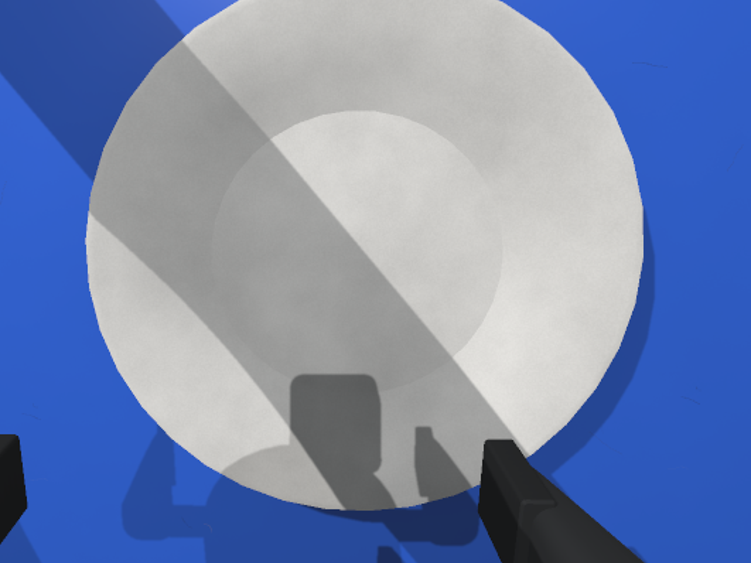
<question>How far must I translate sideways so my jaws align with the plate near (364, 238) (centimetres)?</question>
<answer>right by 3.7</answer>
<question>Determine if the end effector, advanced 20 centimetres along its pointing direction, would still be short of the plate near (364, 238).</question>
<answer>No</answer>
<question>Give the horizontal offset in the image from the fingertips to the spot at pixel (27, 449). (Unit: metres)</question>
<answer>left by 0.122</answer>
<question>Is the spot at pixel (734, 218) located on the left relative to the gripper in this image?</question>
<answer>No</answer>
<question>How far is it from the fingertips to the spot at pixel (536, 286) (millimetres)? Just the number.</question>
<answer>150</answer>
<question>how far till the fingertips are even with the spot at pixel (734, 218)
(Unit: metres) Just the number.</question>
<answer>0.109</answer>
